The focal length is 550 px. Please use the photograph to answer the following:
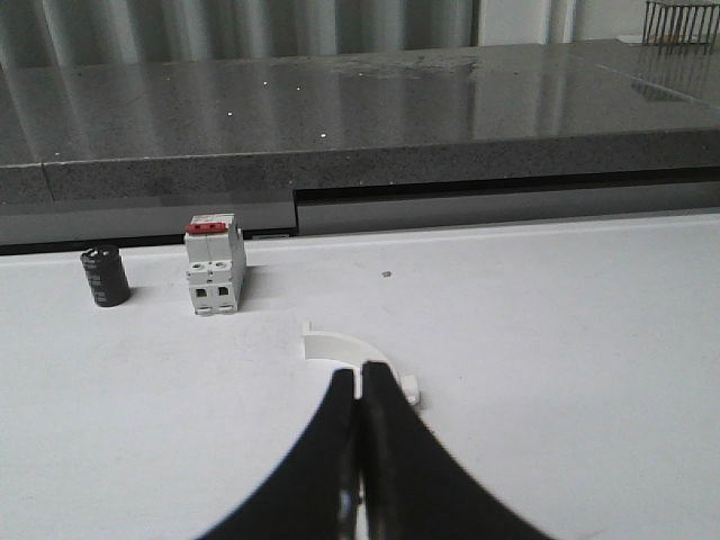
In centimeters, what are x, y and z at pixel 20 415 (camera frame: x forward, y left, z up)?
(36.9, 22.2, -10.5)

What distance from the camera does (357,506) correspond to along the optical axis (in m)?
0.07

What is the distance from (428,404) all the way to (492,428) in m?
0.04

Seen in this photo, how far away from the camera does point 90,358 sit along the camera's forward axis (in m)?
0.42

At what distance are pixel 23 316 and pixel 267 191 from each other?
245 mm

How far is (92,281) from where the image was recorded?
466 mm

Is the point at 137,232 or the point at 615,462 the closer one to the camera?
the point at 615,462

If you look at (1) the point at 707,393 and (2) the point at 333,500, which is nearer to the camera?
(2) the point at 333,500

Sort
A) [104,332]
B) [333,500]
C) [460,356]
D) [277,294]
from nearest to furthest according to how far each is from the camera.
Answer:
[333,500] < [460,356] < [104,332] < [277,294]

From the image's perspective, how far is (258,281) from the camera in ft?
1.68

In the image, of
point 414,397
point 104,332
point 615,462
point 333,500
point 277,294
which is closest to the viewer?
point 333,500

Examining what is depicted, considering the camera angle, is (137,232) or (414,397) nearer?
(414,397)

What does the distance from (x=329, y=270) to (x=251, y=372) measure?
15.3 cm

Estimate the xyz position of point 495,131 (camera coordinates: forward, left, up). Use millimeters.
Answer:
(561, -141, 127)

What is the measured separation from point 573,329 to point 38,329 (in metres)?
0.43

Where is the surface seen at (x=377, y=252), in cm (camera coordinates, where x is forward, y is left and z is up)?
(55.2, -2.1, 0.4)

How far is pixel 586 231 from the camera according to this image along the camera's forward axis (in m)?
0.57

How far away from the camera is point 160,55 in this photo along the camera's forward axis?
3.432 ft

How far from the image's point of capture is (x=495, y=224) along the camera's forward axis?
599 millimetres

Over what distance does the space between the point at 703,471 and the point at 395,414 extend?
0.979ft

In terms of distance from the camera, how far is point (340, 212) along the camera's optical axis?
1.939 feet

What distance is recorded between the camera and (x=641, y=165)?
55.5cm

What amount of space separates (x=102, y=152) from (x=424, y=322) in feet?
1.16
